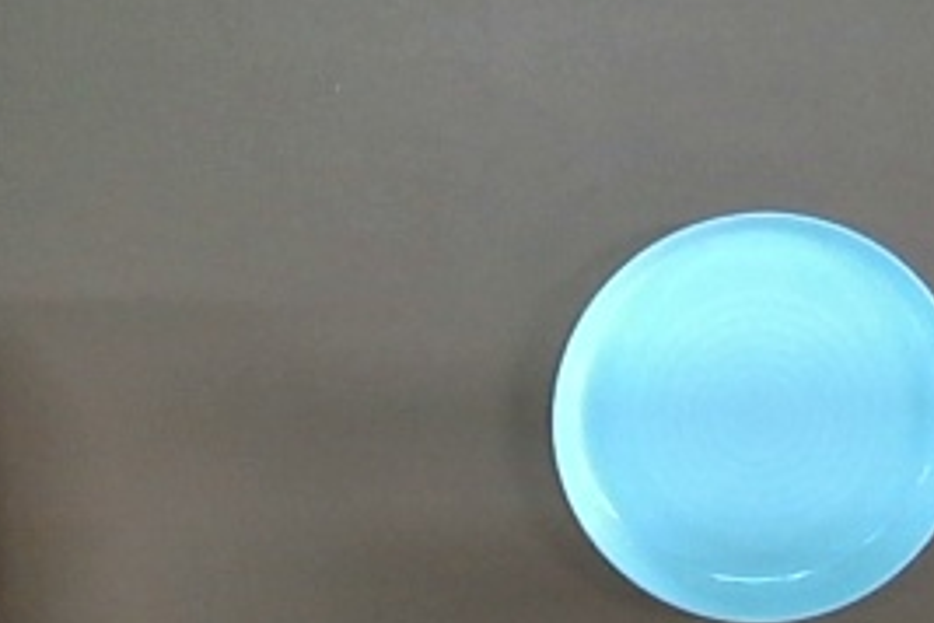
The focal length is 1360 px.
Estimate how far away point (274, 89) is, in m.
0.604
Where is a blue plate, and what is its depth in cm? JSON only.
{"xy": [760, 383], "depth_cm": 60.9}
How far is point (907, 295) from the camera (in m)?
0.601
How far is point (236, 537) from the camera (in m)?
0.626
